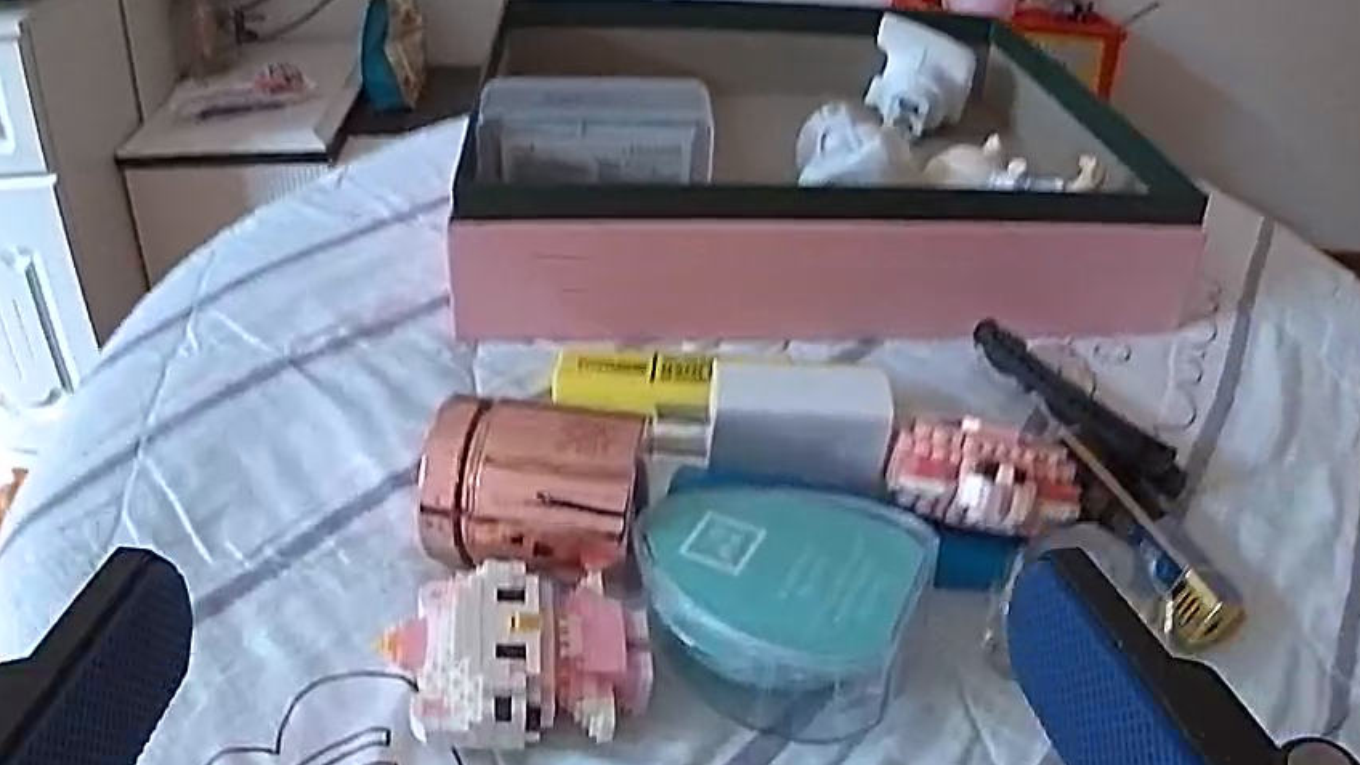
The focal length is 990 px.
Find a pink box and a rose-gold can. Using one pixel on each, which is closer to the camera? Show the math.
Pink box: at (752, 254), depth: about 32.3 cm
Rose-gold can: at (538, 486), depth: about 22.5 cm
Compare the depths: 22.5 < 32.3
Closer: rose-gold can
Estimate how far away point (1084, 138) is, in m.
0.412
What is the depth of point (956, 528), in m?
0.236
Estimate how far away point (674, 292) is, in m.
0.330
